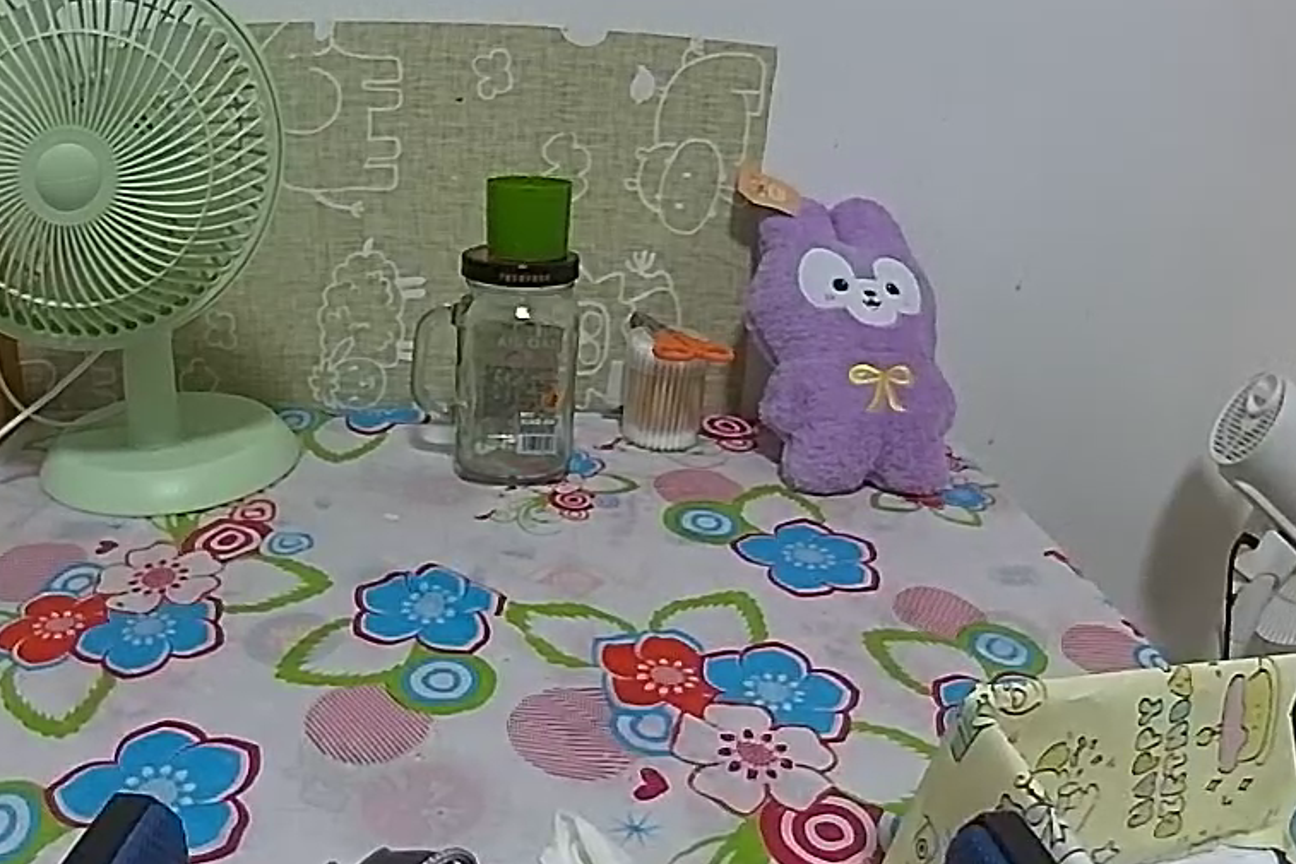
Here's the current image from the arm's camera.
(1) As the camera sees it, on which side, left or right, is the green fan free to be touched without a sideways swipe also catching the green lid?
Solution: left
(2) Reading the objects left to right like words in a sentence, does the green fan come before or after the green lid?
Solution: before
